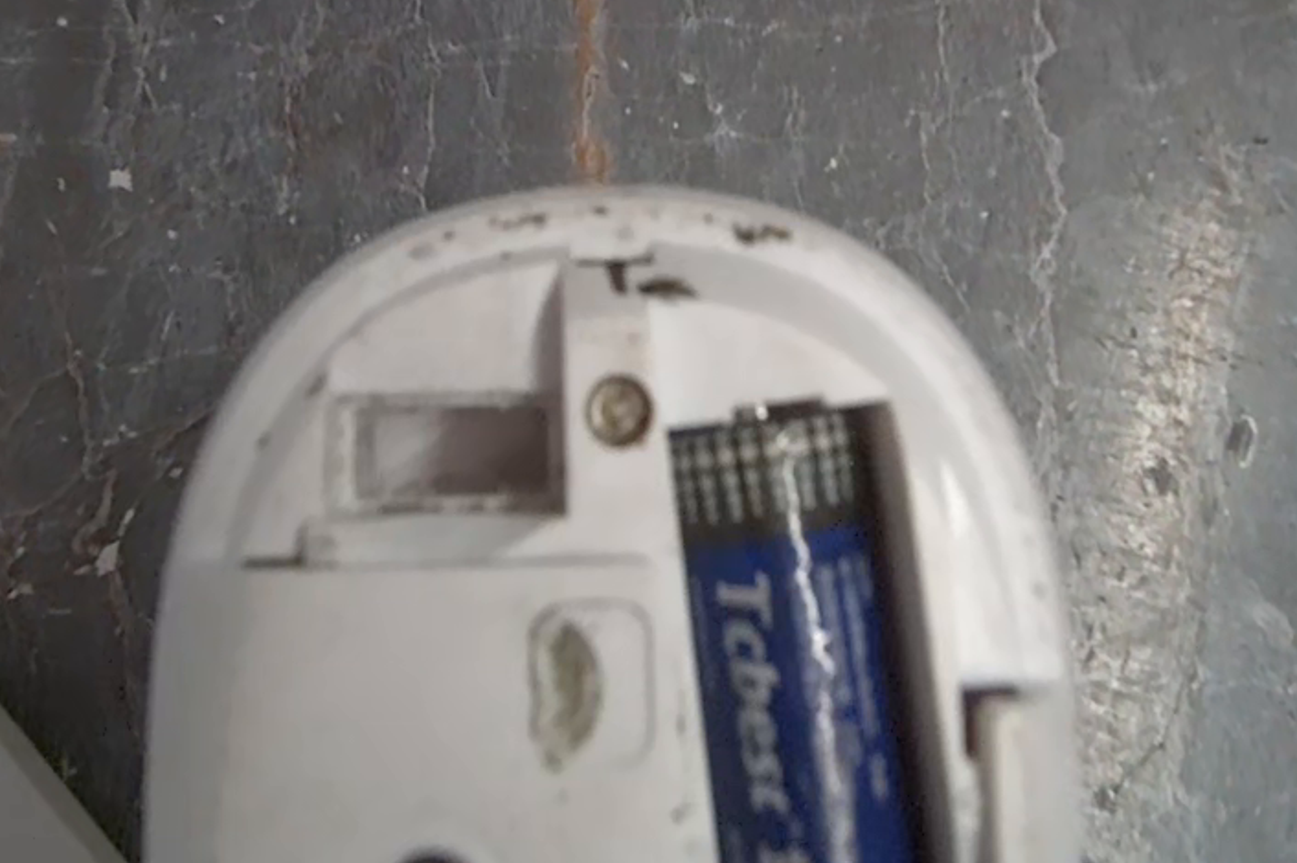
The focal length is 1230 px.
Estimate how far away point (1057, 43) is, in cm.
23.0
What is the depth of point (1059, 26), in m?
0.23
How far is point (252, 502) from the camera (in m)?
0.07
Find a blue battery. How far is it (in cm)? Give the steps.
Position in the image: (772, 483)
Edges: (711, 784), (904, 759)
Size in pixels = √((904 - 711)² + (784 - 759)²) = 195 px
Actual size ≈ 1.1 cm
Distance = focal length × actual size / size in pixels = 1230 × 1.1 / 195 = 6.9 cm
